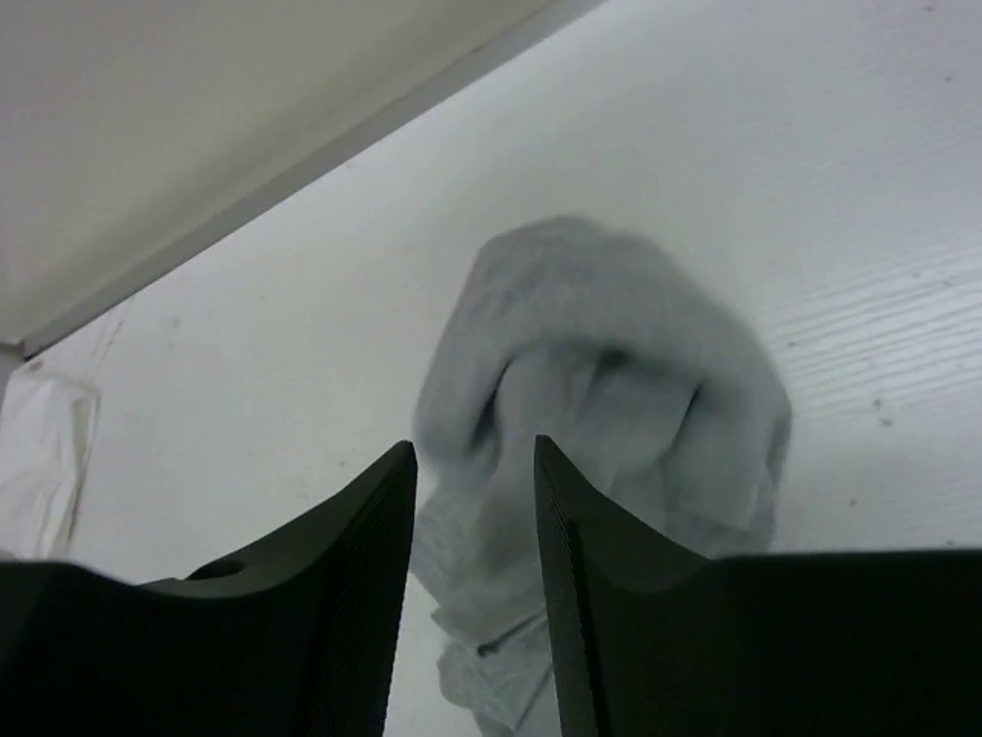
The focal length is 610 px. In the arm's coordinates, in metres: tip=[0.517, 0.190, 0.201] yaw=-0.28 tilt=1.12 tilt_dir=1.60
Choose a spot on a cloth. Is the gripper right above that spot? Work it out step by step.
Cloth: pixel (580, 341)
Going straight down, the gripper lands at: (661, 458)
Offset right in the image: about -0.032 m
Offset up in the image: about 0.056 m
Image right, in the arm's axes = (cos(yaw), sin(yaw)) = (cos(-0.28), sin(-0.28)) = (0.961, -0.276)
Image up, in the arm's axes = (-sin(yaw), cos(yaw)) = (0.276, 0.961)
Move = offset right * image right + offset up * image up = -0.032 * (0.961, -0.276) + 0.056 * (0.276, 0.961) = (-0.015, 0.063) m
New position = tip + move = (0.517, 0.190) + (-0.015, 0.063) = (0.502, 0.253) m
Distance to move = sqrt((-0.015)^2 + 0.063^2) = 0.065 m
Lined up (within 0.02 m)? 0.065 >= 0.02, so no
